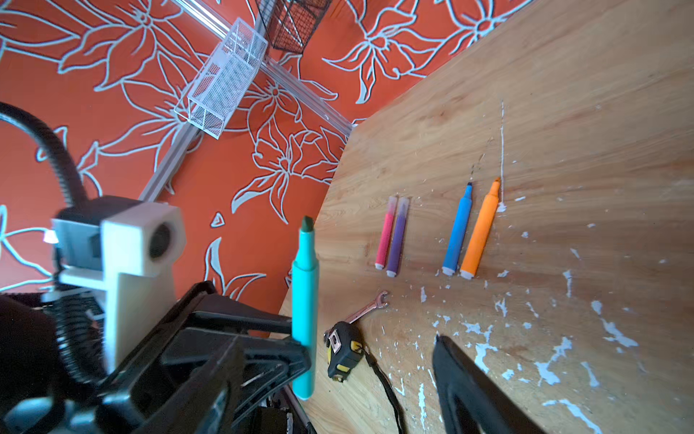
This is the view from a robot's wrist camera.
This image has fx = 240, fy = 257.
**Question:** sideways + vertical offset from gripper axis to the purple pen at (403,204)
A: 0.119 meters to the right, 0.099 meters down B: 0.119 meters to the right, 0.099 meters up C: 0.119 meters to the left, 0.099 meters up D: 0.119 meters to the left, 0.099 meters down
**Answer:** A

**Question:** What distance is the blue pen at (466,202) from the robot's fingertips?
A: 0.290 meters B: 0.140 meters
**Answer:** A

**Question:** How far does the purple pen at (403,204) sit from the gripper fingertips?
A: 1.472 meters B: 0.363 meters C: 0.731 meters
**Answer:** B

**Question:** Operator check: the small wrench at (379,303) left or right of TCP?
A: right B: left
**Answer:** A

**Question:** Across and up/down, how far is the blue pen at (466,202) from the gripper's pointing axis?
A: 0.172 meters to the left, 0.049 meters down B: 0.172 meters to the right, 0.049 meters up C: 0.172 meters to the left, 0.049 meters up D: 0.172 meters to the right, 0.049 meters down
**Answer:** D

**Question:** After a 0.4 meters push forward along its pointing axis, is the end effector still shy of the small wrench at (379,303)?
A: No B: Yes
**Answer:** A

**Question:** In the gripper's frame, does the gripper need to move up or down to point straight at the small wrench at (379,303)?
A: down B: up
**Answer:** A

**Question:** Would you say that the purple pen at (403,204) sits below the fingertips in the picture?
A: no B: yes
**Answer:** A

